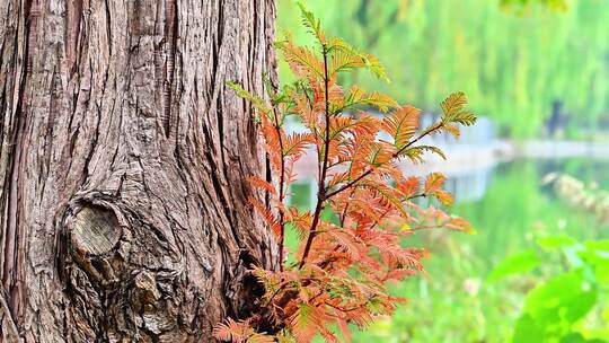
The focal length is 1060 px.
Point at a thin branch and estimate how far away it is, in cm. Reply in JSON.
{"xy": [324, 165], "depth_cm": 135.1}
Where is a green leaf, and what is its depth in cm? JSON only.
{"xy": [562, 299], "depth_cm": 183.4}
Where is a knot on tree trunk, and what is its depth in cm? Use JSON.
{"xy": [98, 243], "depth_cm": 133.5}
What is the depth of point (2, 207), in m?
1.40
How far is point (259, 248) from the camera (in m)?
1.46
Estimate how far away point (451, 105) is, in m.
1.30
